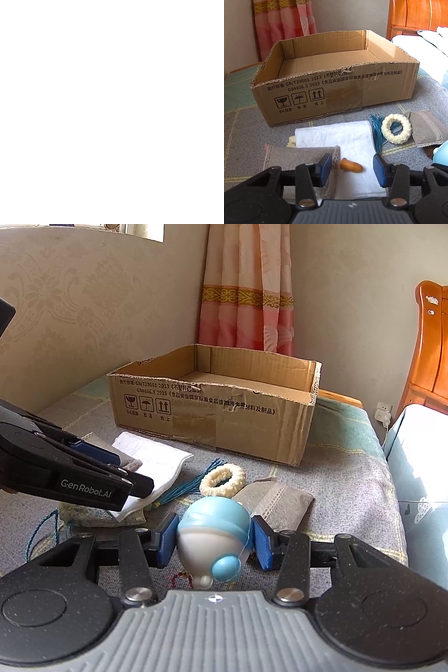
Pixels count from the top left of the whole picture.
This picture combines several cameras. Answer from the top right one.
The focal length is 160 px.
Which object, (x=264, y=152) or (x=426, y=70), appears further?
(x=426, y=70)

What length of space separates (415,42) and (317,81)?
1.004 metres

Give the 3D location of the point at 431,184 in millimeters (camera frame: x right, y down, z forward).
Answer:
(46, 36, 61)

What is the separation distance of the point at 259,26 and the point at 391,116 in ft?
2.615

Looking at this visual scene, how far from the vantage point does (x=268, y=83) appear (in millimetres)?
182

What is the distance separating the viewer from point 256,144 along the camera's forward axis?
0.210m

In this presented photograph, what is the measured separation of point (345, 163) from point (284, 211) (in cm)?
10.7

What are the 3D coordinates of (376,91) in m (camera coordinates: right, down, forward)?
(0.061, -0.031, 0.228)

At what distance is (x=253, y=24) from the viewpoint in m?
0.647

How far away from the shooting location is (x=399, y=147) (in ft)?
0.629

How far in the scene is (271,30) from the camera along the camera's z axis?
68.6 centimetres

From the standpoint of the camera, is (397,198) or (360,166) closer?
(397,198)

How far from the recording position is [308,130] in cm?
19.2

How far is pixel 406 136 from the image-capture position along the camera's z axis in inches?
7.23

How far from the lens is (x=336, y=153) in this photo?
169mm

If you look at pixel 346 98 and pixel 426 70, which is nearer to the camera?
pixel 346 98

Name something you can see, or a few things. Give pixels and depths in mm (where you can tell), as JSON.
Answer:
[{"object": "white cloth", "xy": [337, 139], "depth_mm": 182}, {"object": "box", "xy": [333, 88], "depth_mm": 210}, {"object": "teal tassel", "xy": [376, 134]}]

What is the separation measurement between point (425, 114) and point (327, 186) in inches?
7.06
